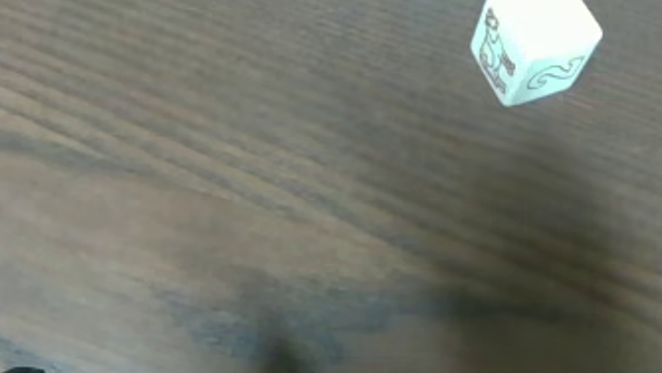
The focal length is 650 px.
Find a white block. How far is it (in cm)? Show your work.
Pixel: (540, 34)
Endpoints: (480, 66), (586, 8)
Size in the image = sqrt((586 - 480)^2 + (66 - 8)^2) = 121 px
Physical size ≈ 4.0 cm
Distance from the camera = focal length * physical size / size in the image = 650 * 4.0 / 121 = 21.5 cm
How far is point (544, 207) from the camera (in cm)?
21.4
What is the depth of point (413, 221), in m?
0.209
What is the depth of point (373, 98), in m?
0.229
